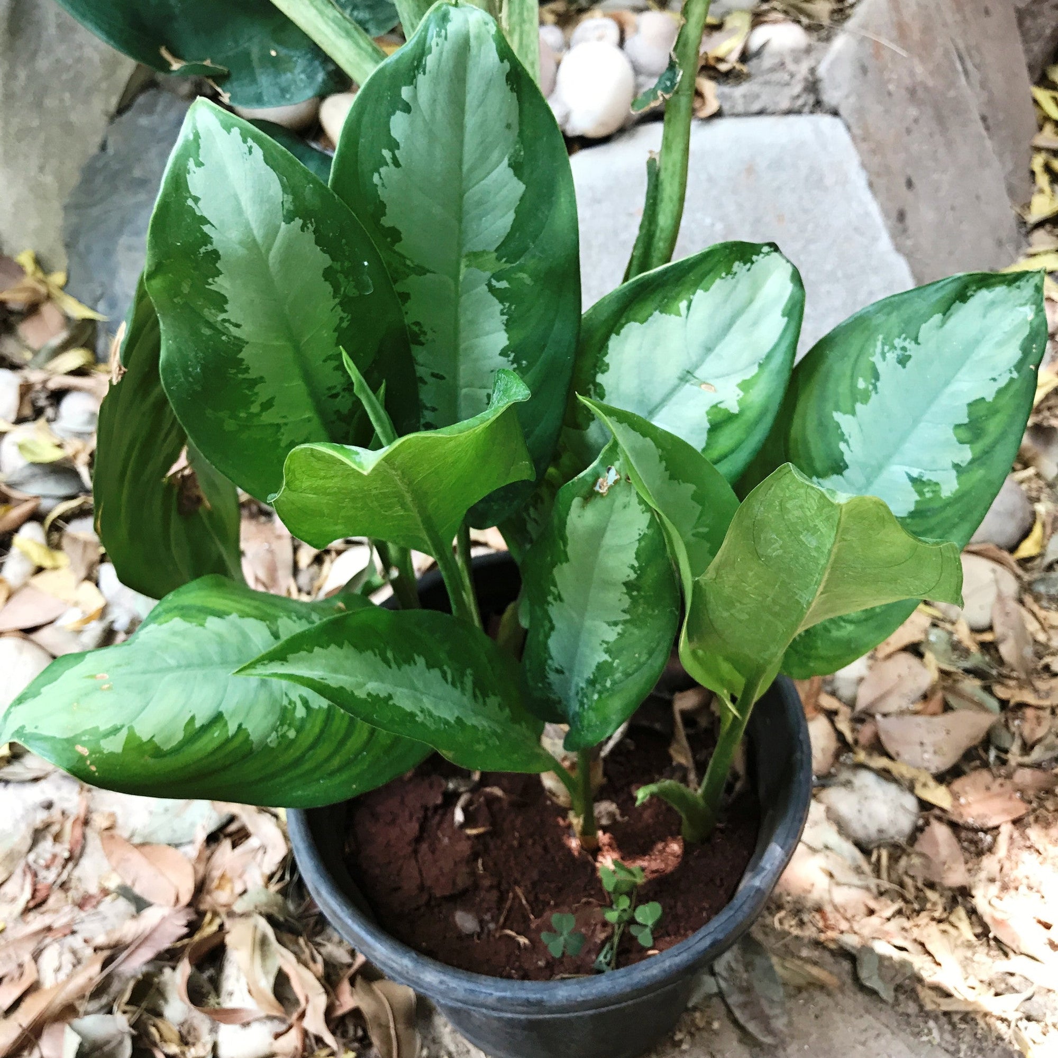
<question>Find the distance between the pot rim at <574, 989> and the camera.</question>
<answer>22.8 in</answer>
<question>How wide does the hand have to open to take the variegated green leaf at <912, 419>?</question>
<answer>3.8 in</answer>
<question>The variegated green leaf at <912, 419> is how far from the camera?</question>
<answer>21.7 in</answer>
